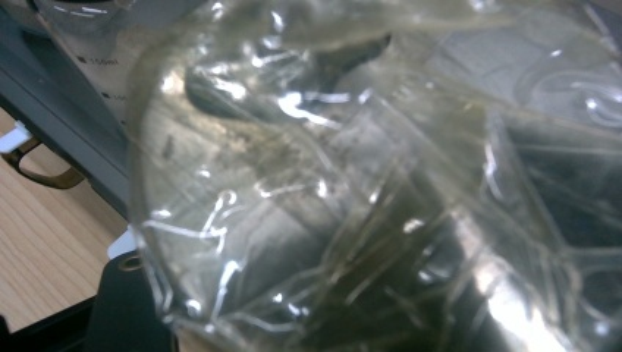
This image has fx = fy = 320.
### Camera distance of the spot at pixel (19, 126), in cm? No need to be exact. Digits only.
19

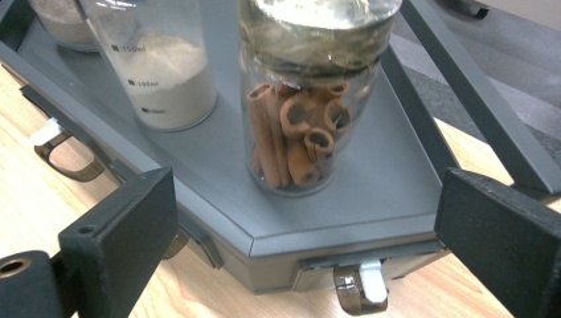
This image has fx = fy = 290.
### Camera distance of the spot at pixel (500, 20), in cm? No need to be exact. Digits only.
175

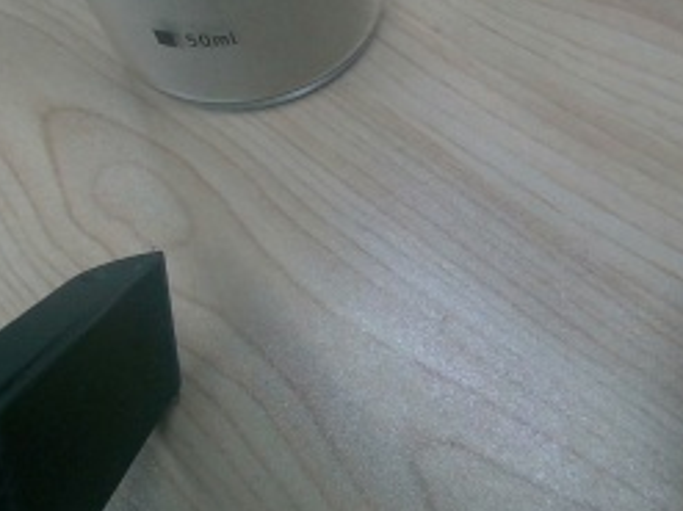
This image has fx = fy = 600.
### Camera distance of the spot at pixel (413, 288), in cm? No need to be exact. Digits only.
10

